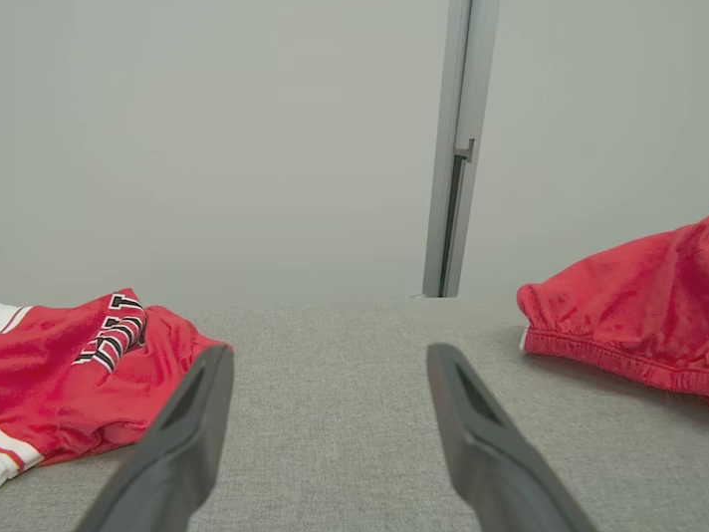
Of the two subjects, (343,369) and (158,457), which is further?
(343,369)

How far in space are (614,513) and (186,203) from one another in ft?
2.36

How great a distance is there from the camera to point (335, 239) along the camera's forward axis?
83.4 cm

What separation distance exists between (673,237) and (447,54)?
0.51m

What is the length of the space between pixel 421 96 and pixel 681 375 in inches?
22.45

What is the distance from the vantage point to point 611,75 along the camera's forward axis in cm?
76.0

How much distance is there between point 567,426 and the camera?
31.0cm

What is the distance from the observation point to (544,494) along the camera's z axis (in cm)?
6.8

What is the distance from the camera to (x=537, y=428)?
1.006ft

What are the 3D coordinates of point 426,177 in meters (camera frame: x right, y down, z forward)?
(0.115, -0.140, 0.812)

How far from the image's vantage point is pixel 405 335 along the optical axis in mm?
433

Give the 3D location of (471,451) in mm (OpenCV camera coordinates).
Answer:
(19, 31, 79)

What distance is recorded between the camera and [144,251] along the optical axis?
813 millimetres

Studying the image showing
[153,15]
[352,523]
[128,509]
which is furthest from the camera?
[153,15]

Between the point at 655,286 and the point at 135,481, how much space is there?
0.36 metres

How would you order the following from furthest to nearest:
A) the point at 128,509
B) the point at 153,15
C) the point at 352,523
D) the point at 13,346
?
1. the point at 153,15
2. the point at 13,346
3. the point at 352,523
4. the point at 128,509

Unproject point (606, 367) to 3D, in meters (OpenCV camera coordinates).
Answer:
(0.179, 0.072, 0.342)

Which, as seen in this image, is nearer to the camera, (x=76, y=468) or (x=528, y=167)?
(x=76, y=468)

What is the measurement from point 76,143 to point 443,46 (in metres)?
0.57

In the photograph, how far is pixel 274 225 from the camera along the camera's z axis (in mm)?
817

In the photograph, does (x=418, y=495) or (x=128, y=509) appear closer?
(x=128, y=509)

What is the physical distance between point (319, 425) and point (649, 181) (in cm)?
75.6

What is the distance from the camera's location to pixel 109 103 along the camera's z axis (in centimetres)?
73.6
